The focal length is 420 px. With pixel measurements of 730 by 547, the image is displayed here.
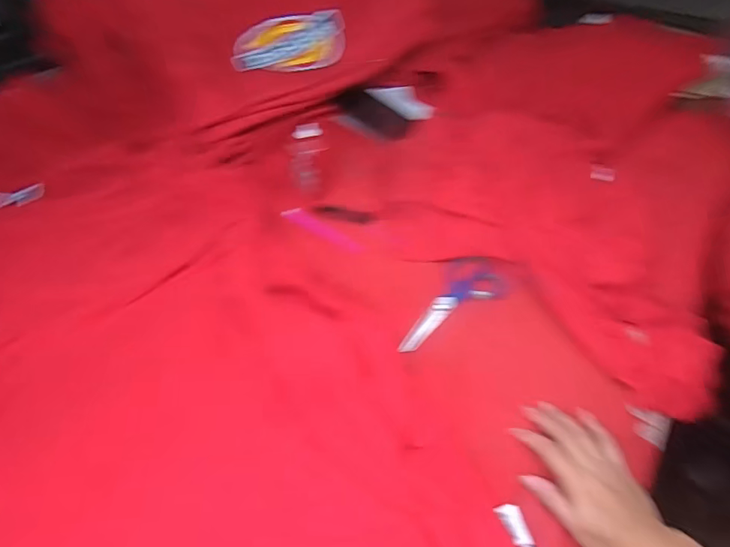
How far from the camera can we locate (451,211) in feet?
1.985

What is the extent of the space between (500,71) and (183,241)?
2.304 ft

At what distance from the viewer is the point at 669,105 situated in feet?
2.722

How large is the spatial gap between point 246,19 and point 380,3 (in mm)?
274

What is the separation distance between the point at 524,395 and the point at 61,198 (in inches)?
26.79

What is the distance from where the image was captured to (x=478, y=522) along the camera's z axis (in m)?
0.382

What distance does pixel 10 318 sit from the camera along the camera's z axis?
475 millimetres

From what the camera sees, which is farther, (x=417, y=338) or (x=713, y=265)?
(x=713, y=265)

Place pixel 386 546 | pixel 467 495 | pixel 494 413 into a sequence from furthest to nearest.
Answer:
pixel 494 413 → pixel 467 495 → pixel 386 546

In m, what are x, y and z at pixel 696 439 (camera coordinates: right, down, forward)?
(0.932, 0.466, 1.196)

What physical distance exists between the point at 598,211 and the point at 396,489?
489mm

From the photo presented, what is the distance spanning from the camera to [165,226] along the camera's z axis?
1.904 feet

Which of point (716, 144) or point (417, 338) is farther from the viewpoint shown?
point (716, 144)

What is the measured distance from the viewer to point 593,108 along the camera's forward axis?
83.3cm

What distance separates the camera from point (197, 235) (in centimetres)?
57.7

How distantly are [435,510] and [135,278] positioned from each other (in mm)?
436

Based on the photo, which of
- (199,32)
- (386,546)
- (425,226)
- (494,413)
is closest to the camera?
(386,546)

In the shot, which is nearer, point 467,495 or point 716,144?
point 467,495

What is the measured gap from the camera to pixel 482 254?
0.589m

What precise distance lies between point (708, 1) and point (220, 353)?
1.749 metres

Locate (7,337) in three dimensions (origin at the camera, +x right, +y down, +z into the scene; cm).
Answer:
(-39.3, 7.0, 46.0)

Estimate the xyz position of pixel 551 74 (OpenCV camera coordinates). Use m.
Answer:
(0.387, -0.412, 0.873)

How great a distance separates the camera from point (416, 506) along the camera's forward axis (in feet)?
1.230
